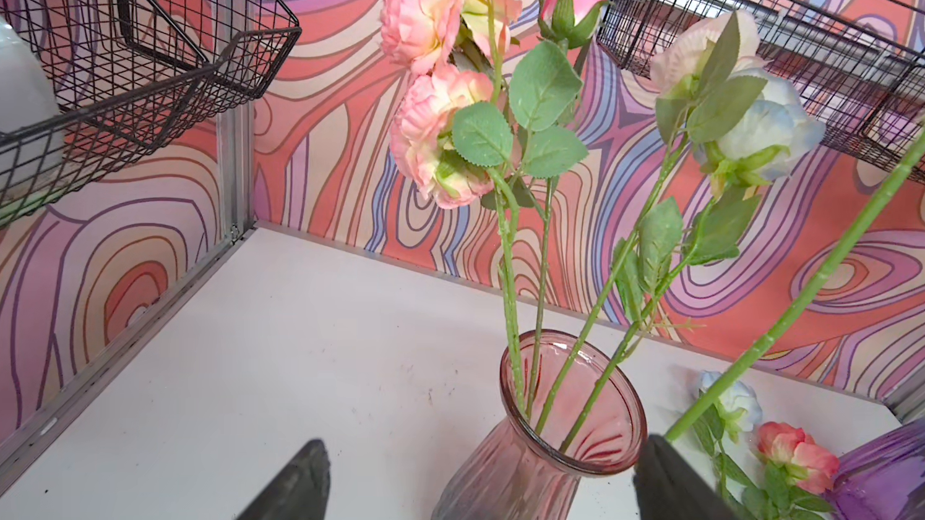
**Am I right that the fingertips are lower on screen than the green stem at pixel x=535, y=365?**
Yes.

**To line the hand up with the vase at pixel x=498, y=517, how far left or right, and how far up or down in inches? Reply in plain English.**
It needs 0.6 inches right and 8.3 inches down.

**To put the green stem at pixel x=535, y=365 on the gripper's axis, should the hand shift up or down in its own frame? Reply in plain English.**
Move down.

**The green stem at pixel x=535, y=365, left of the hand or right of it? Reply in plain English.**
Easy: right.

